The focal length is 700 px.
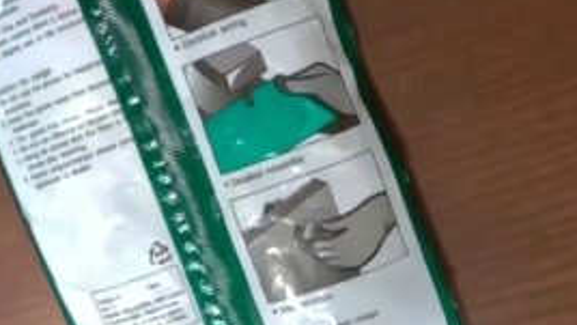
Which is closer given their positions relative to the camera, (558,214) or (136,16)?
(136,16)

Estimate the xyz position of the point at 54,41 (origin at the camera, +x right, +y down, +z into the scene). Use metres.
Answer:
(-0.079, -0.040, 0.231)

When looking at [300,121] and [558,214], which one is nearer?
[300,121]

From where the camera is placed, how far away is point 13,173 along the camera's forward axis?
24.2 cm

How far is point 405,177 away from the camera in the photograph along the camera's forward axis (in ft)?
0.823

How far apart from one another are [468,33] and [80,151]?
139 millimetres

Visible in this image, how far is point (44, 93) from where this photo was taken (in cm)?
23.5

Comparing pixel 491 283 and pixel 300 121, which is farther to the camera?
pixel 491 283

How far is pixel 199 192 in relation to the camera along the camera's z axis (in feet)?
0.772

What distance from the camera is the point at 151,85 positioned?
0.231 m

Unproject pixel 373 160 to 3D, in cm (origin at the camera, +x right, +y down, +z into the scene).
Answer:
(2.8, -0.1, 23.3)

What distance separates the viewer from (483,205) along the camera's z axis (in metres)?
0.251

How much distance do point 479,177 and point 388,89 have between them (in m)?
0.045

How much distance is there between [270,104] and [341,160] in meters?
0.030

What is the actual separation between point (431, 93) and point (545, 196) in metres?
0.054

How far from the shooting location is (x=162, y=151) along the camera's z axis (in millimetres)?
234

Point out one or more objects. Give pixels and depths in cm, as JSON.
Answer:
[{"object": "green glove pack", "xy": [192, 147], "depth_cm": 23.3}]

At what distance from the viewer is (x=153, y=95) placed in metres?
0.232
